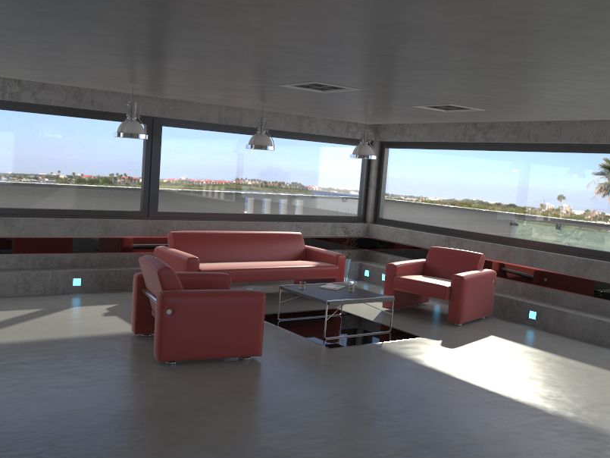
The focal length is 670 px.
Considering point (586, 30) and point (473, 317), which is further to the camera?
point (473, 317)

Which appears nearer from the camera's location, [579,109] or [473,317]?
[579,109]

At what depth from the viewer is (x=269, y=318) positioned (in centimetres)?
832

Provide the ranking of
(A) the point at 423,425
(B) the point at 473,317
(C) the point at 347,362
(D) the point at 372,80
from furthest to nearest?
(B) the point at 473,317
(C) the point at 347,362
(D) the point at 372,80
(A) the point at 423,425

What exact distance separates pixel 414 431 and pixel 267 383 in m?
1.41

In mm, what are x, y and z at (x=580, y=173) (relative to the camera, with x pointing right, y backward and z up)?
(3695, -9178, 745)

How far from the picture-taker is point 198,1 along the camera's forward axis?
3.30m

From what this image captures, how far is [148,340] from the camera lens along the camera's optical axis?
22.4ft

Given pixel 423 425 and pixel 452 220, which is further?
pixel 452 220

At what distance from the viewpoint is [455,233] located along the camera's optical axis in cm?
1083

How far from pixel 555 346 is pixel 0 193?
717 centimetres

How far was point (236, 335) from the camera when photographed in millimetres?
6302

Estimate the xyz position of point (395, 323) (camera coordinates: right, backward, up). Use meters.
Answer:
(1.14, -8.58, -1.20)

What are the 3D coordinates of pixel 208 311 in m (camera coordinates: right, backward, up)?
(-0.89, -6.15, -0.76)

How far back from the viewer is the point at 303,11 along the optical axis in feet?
11.1

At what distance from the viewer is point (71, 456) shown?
407 cm

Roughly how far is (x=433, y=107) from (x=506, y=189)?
3063mm

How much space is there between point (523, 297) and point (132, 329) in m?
5.50

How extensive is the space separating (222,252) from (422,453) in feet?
17.8

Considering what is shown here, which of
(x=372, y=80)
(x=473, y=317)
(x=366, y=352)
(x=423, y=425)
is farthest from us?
(x=473, y=317)

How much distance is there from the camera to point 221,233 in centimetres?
961

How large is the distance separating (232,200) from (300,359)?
15.1 ft

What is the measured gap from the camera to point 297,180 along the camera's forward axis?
37.4 feet
